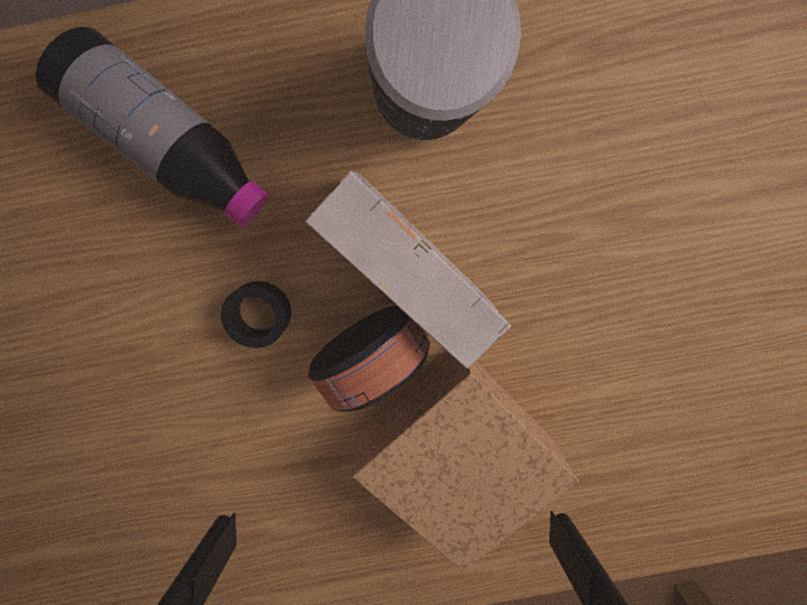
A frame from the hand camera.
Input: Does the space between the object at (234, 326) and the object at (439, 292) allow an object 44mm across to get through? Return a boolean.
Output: true
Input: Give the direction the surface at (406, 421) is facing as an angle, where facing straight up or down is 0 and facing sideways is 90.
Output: 89 degrees
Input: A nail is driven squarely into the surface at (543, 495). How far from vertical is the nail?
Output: 0 degrees
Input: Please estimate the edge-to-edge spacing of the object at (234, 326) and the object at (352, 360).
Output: 31mm
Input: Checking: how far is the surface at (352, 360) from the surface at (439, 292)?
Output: 69mm
